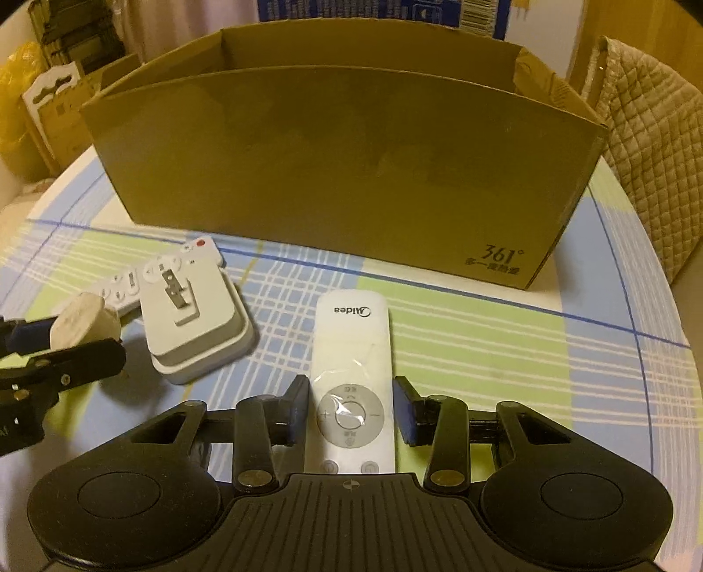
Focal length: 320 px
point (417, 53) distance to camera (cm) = 25.5
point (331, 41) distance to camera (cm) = 26.0
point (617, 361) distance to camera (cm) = 17.4
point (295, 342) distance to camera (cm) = 18.9
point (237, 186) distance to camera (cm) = 19.1
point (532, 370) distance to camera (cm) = 17.6
